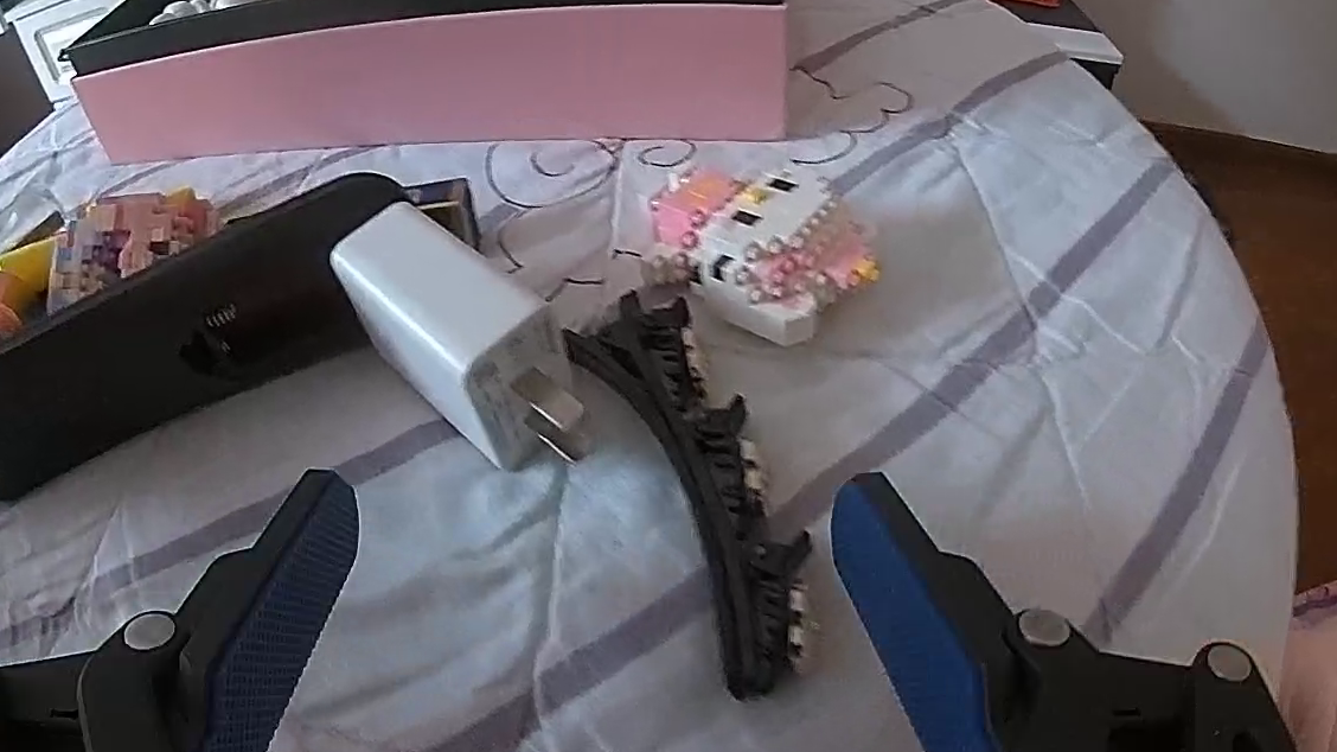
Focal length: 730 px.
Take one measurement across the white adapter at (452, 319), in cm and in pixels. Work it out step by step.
Physical size ≈ 6.5 cm
Edges: (358, 229), (585, 446)
Size in the image = √((585 - 358)² + (446 - 229)²) = 314 px
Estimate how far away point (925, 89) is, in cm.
23.2
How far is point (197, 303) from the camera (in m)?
0.148
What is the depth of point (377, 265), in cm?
14.3
